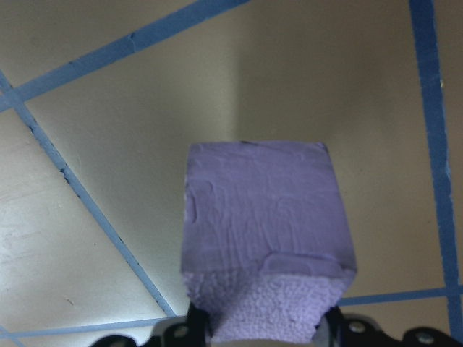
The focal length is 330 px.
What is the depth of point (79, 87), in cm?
20.4
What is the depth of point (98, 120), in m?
0.21
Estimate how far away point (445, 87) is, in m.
0.17
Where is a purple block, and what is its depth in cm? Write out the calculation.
Position in the image: (269, 256)
Edges: (183, 240), (352, 243)
Size in pixels = √((352 − 183)² + (243 − 240)²) = 169 px
Physical size ≈ 5.8 cm
Distance from the camera = focal length × physical size ÷ size in pixels = 330 × 5.8 ÷ 169 = 11.3 cm
